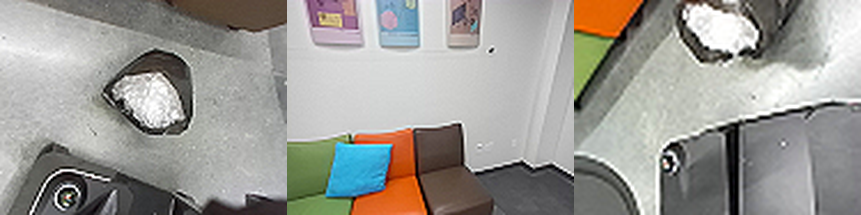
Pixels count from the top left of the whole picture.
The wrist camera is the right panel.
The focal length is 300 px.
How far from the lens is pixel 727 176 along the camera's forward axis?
638 millimetres

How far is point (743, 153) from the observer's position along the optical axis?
66.4 cm

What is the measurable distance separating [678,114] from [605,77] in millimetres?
563

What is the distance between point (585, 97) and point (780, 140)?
1329mm

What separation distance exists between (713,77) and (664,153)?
1.238ft

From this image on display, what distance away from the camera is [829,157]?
488 mm

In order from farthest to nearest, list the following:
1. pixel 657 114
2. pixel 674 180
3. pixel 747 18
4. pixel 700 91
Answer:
pixel 657 114, pixel 700 91, pixel 674 180, pixel 747 18

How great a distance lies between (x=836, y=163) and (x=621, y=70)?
3.839 feet

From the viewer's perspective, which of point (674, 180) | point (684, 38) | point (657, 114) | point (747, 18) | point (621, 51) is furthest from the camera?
point (621, 51)

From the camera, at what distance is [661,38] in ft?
4.073

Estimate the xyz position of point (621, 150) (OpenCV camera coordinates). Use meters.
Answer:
(-0.430, 0.195, 1.407)

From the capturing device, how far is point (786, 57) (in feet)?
2.781

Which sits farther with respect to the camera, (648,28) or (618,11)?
(648,28)

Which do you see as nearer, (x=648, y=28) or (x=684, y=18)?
(x=684, y=18)

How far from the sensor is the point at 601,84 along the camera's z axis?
1.540m

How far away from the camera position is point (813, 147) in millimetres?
512

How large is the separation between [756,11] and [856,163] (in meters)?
0.394

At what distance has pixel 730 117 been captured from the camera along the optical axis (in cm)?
98.1

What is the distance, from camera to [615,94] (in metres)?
1.460

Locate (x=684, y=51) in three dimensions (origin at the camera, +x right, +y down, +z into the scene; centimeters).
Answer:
(-12.2, -21.3, 114.5)

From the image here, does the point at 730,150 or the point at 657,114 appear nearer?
the point at 730,150

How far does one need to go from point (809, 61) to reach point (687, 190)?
0.465m

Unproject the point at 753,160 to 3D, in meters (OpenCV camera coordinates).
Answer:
(0.079, 0.115, 0.642)
